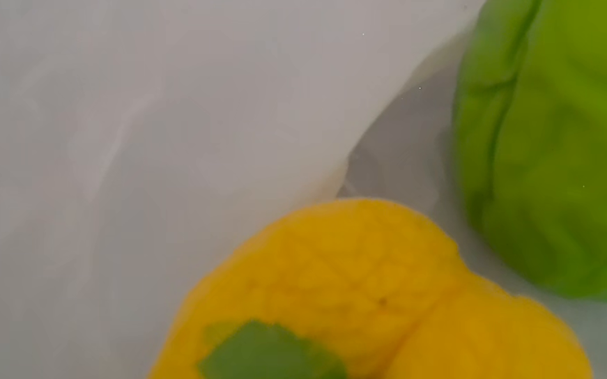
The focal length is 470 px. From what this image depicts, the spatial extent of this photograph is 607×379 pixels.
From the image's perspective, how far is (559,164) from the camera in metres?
0.072

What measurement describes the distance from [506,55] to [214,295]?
62 mm

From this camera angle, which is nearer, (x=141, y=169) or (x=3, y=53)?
(x=141, y=169)

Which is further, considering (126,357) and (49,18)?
(49,18)

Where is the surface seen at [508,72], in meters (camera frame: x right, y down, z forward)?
(0.037, -0.020, 0.079)

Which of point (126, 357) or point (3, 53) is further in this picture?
point (3, 53)

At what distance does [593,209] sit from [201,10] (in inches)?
5.80

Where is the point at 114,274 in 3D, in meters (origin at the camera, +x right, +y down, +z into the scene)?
(-0.051, 0.022, 0.139)

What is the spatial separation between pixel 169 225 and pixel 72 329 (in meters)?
0.035

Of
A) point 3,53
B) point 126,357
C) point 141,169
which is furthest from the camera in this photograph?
point 3,53

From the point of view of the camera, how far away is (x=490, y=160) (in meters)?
0.087

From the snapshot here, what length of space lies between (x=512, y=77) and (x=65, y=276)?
127mm

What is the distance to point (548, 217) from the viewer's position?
78mm

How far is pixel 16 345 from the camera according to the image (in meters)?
0.137

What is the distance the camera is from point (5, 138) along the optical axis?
0.171 meters

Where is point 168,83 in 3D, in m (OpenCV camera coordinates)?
(-0.043, -0.033, 0.164)

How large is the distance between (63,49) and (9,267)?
0.251 ft

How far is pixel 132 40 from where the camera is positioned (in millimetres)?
177

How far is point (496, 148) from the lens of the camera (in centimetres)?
8.4

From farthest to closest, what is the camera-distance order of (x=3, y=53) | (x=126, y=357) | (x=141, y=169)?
(x=3, y=53) > (x=141, y=169) > (x=126, y=357)

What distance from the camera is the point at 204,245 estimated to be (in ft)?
0.444

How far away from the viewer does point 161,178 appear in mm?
149
